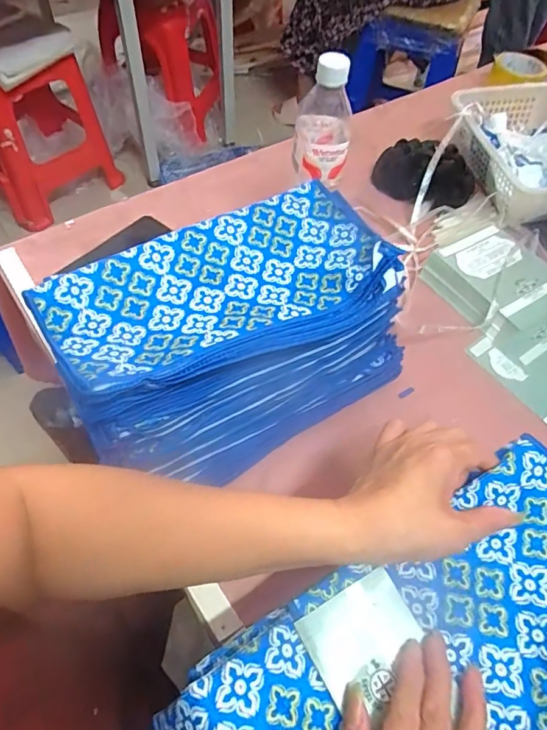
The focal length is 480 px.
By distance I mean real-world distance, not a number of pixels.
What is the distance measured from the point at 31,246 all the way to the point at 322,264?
16.02 inches

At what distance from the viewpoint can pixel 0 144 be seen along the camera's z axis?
1.44m

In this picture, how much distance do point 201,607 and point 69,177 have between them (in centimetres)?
164.0

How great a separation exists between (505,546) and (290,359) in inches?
9.02

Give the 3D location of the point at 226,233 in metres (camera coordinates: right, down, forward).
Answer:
(-0.044, -0.124, 0.456)

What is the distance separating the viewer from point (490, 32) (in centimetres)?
212.2

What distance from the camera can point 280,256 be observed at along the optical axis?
1.534 feet

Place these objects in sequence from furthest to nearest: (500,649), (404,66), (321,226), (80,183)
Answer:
(404,66)
(80,183)
(321,226)
(500,649)

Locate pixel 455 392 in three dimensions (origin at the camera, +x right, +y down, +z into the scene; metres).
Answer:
(0.210, 0.032, 0.558)

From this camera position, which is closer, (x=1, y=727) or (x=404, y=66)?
(x=1, y=727)

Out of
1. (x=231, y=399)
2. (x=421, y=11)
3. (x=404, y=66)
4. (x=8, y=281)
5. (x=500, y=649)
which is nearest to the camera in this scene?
(x=500, y=649)

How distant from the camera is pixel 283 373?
457mm

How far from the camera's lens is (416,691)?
0.30 meters

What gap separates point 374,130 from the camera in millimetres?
868

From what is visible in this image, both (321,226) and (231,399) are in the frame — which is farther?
(321,226)

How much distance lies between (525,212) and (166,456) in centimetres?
62.3

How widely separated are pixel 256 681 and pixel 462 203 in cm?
66.6

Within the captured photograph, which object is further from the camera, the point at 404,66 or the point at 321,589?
the point at 404,66

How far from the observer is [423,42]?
61.84 inches

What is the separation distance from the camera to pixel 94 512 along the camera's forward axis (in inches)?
11.32

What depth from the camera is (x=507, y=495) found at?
351mm

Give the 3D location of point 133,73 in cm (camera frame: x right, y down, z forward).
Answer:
(-49.1, -101.9, 169.3)
